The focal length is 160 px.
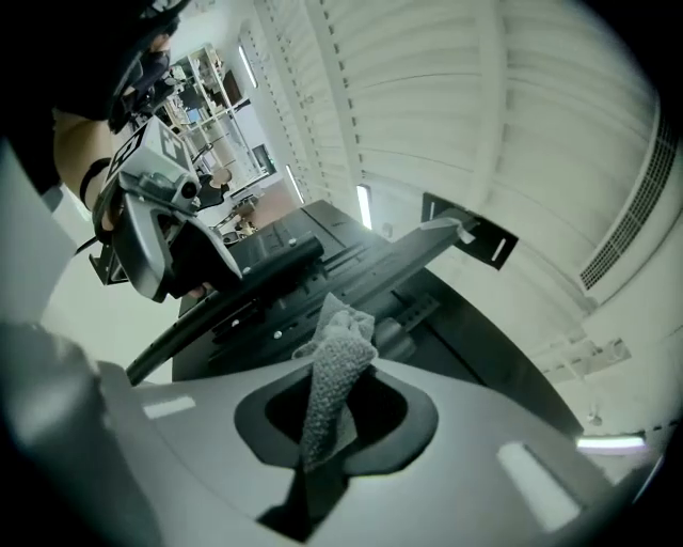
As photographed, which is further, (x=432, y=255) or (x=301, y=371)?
(x=432, y=255)

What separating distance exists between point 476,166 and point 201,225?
1.450 metres

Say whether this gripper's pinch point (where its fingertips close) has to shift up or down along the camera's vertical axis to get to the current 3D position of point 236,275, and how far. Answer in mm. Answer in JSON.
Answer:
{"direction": "up", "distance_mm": 49}

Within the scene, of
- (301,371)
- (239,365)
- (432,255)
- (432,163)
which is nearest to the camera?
(301,371)

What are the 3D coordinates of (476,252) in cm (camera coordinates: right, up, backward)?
(33.9, 4.7, -33.6)

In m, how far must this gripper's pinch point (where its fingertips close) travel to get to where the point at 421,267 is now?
0.198

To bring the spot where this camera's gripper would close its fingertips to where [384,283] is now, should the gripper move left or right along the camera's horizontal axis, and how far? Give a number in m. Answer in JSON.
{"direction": "right", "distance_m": 0.070}

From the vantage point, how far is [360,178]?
2.234 meters

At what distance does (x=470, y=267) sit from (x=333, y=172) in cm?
276.8

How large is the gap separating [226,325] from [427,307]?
410 mm

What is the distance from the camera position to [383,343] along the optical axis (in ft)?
0.453

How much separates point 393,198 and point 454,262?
43.46 inches

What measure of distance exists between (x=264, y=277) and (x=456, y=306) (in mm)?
370

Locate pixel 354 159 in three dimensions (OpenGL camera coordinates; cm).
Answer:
(18.7, 156.6, -200.4)

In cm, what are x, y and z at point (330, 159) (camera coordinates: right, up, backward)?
(-20.8, 206.2, -264.1)

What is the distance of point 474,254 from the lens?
1.135 feet

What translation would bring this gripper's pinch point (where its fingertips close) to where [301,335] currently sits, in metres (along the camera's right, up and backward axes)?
(-0.047, -0.034, -0.099)

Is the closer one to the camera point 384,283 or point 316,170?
point 384,283

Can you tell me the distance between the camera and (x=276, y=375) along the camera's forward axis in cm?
6.7

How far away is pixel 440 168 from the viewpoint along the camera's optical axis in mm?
1184

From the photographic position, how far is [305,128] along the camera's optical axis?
99.09 inches

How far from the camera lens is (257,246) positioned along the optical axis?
39.8 cm

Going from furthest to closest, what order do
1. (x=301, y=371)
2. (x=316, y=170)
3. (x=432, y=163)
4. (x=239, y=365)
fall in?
1. (x=316, y=170)
2. (x=432, y=163)
3. (x=239, y=365)
4. (x=301, y=371)

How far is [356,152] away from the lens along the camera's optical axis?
1.937 m

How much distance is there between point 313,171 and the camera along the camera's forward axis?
3202 mm

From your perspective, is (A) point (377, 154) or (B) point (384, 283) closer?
(B) point (384, 283)

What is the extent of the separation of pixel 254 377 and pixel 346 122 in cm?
248.4
